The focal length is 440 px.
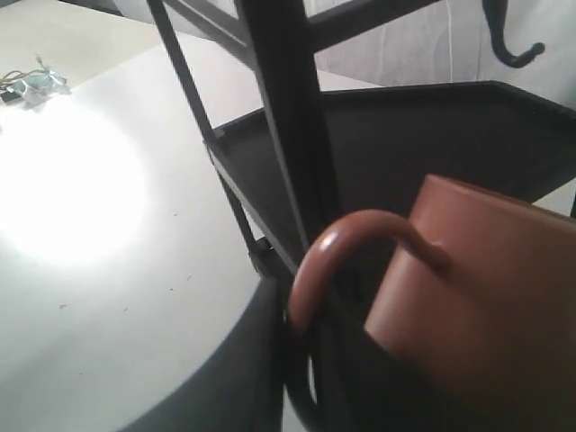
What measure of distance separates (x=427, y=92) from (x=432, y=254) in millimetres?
326

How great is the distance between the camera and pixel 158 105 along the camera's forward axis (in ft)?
3.201

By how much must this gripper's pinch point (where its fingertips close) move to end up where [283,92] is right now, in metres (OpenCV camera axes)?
(-0.003, -0.074, 0.050)

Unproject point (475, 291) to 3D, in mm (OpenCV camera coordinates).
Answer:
(45, 22, 106)

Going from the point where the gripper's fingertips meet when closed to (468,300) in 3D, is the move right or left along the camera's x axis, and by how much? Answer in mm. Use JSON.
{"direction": "right", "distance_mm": 42}

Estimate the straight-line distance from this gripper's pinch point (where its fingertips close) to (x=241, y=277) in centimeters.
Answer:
41.8

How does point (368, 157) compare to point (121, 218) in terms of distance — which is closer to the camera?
point (368, 157)

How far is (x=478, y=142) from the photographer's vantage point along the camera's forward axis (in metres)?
0.336

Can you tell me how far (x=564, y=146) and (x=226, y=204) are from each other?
17.38 inches

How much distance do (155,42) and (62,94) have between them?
33.9cm

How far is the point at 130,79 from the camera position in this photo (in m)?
1.136

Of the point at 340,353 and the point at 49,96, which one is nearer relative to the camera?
the point at 340,353

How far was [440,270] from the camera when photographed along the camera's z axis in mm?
112

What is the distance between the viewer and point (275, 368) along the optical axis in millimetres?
77

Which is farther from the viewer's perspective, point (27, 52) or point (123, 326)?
point (27, 52)

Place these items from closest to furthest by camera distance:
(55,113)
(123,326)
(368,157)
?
(368,157) < (123,326) < (55,113)

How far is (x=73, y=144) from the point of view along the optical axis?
905 millimetres

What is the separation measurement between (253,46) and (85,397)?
0.426m

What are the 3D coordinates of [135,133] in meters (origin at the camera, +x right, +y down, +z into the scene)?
(-0.303, -0.130, 0.891)

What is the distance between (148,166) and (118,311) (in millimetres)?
317

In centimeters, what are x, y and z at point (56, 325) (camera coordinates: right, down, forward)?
(-27.2, 15.0, 52.8)

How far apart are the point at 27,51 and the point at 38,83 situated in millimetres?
532

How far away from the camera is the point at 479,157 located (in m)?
0.322

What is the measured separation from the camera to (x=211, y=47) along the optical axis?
120.7cm

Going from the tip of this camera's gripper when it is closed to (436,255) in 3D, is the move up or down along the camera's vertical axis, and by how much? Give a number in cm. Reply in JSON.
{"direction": "up", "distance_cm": 2.0}

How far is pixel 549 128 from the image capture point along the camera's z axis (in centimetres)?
33.0

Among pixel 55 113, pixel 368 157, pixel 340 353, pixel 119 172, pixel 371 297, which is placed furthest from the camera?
pixel 55 113
